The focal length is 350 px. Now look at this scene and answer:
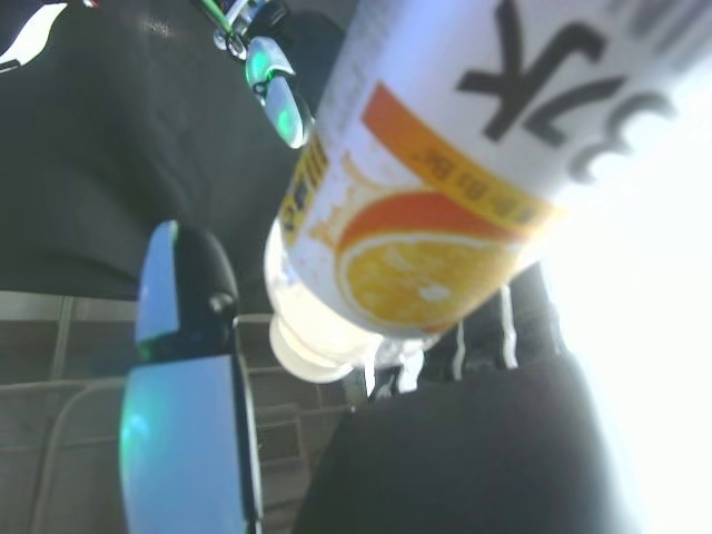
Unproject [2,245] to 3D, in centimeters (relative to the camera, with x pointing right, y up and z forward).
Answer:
(-75.3, 5.1, 66.1)

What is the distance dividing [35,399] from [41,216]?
1823 mm

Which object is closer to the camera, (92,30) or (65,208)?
(92,30)

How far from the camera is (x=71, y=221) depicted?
65.1cm

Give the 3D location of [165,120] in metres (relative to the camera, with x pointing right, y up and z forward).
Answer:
(-0.333, 0.234, 0.532)

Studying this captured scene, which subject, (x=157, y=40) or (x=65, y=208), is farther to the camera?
(x=65, y=208)

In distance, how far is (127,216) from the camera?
66.4 centimetres

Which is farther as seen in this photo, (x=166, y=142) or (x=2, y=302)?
(x=2, y=302)

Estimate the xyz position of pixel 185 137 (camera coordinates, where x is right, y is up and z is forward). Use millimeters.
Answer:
(-316, 217, 560)

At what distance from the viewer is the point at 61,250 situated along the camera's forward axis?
69.7 centimetres

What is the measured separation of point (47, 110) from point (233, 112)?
268 millimetres

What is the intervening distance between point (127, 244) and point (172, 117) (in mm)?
333

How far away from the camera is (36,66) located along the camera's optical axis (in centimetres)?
44.4

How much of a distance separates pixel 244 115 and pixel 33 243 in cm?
53.2

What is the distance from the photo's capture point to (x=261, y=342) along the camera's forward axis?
228.9 centimetres

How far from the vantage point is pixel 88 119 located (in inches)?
20.14

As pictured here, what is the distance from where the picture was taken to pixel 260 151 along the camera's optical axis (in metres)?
0.60

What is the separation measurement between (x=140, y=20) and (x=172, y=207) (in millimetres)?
324

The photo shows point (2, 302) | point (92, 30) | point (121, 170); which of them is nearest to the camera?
point (92, 30)

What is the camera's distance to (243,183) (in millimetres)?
644

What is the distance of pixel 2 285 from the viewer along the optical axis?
2.410 feet

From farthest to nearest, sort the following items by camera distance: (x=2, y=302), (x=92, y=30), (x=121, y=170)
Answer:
1. (x=2, y=302)
2. (x=121, y=170)
3. (x=92, y=30)

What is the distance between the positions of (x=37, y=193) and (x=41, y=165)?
68 mm
